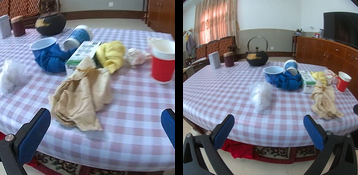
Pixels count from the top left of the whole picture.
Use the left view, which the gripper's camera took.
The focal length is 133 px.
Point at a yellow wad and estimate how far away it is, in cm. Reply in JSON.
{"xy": [112, 55], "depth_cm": 29.6}
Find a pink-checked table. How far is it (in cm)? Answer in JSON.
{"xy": [147, 116], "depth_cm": 20.3}
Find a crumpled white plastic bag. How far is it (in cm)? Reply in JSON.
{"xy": [10, 76], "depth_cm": 24.4}
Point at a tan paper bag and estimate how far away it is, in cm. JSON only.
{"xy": [80, 101], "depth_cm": 20.1}
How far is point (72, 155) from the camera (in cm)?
17.2
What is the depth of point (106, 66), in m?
0.297
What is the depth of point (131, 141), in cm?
16.8
